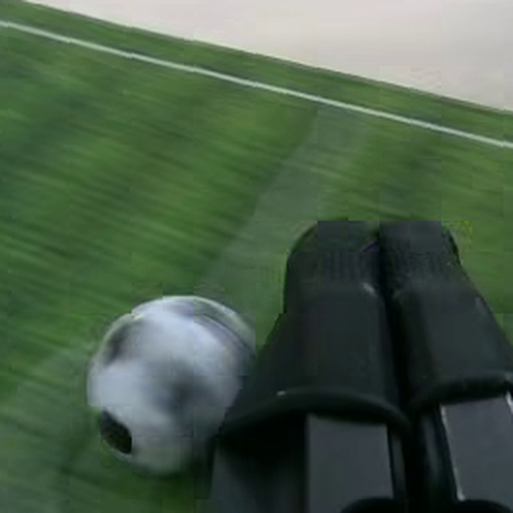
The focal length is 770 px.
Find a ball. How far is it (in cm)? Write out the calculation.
Position in the image: (169, 366)
Edge pixels: (123, 459), (203, 299)
Size in the image = sqrt((203 - 123)^2 + (459 - 299)^2) = 179 px
Actual size: about 2.4 cm
Depth = focal length * actual size / size in the image = 770 * 2.4 / 179 = 10.3 cm
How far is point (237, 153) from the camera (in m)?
0.159
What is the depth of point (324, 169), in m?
0.155
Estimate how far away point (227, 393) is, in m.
0.103
